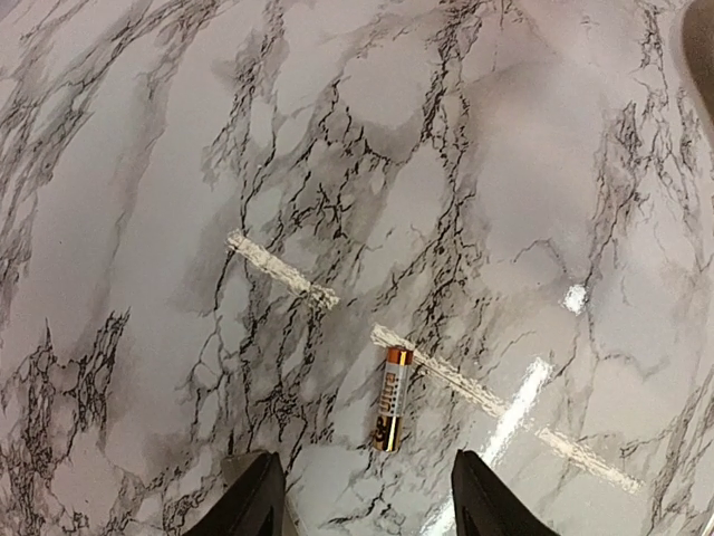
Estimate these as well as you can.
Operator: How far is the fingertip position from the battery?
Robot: roughly 5.1 centimeters
